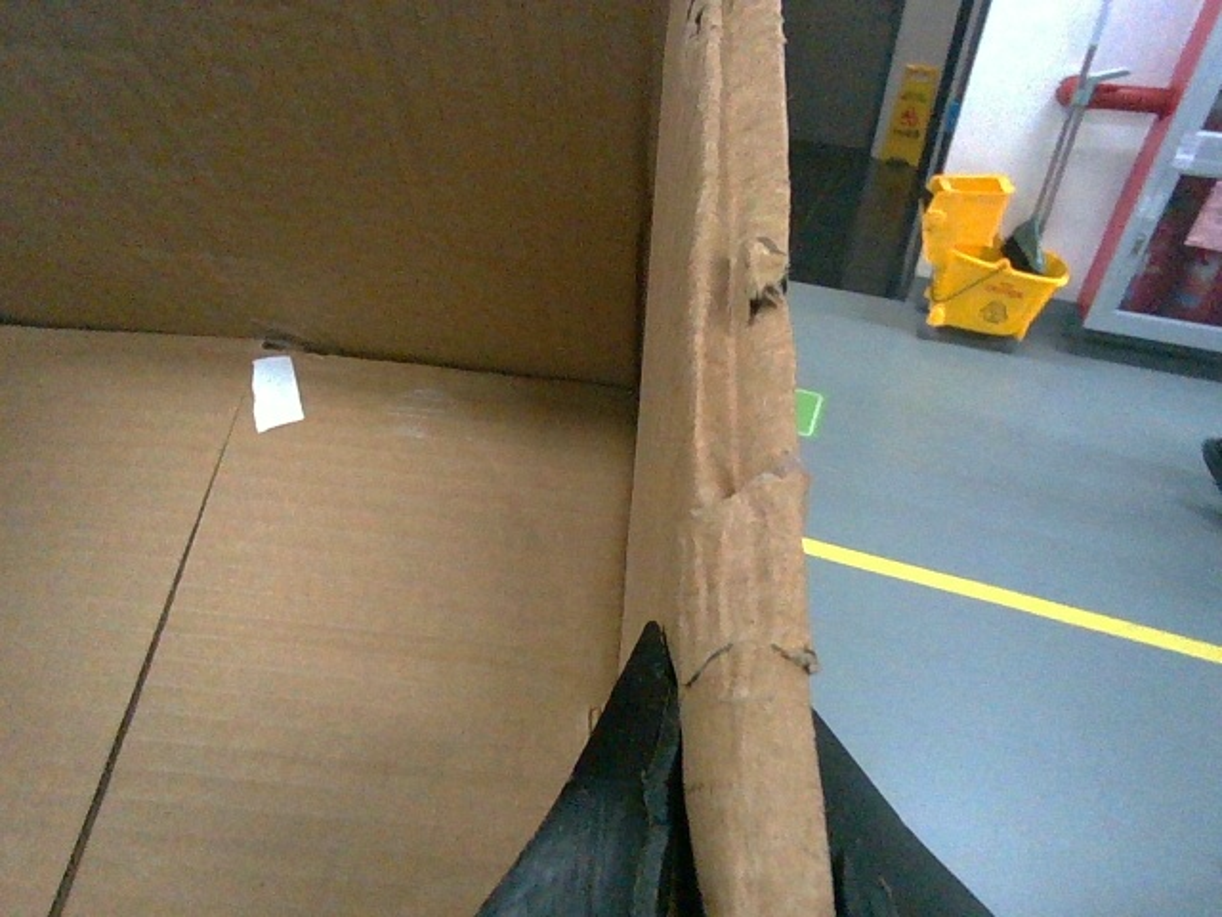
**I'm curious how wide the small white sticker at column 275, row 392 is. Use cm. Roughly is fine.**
approximately 2 cm

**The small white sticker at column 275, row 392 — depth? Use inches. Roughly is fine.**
approximately 11 in

